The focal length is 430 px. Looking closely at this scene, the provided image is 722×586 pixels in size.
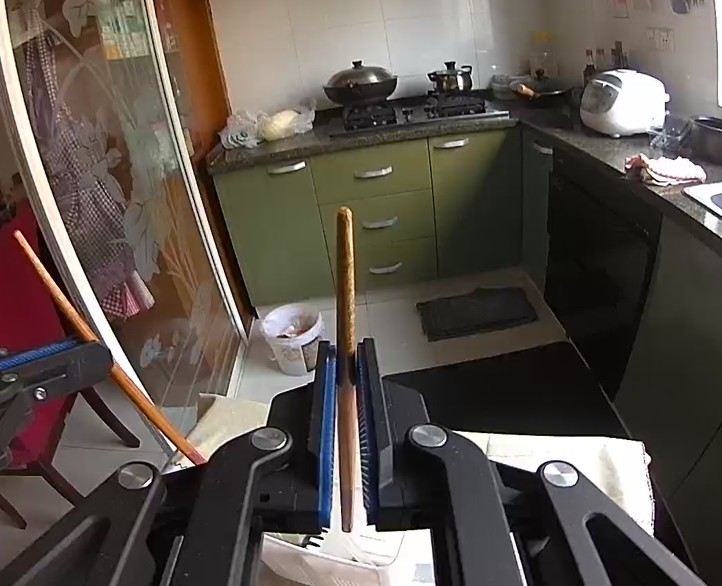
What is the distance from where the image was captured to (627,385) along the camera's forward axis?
1071 mm

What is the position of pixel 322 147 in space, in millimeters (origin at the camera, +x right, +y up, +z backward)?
(-146, 554, -1545)

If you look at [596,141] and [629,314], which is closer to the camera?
[629,314]

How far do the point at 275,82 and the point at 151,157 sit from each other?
99.0 centimetres

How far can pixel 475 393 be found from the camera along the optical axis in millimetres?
1431

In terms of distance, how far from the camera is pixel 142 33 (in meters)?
1.055

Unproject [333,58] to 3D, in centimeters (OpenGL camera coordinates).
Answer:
(-12.3, 113.2, -183.7)

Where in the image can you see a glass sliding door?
[96, 129]

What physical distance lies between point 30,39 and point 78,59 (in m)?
0.192

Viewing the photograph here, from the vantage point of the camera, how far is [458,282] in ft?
6.364

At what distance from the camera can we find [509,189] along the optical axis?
5.525 feet

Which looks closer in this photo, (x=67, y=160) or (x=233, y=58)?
(x=67, y=160)

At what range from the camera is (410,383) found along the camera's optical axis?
5.042 feet

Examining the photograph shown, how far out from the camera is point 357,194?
1.668 m

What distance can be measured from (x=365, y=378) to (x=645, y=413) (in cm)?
123.0

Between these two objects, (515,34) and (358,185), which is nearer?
(358,185)

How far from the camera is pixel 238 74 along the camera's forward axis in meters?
1.839

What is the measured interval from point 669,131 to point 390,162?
1056 mm
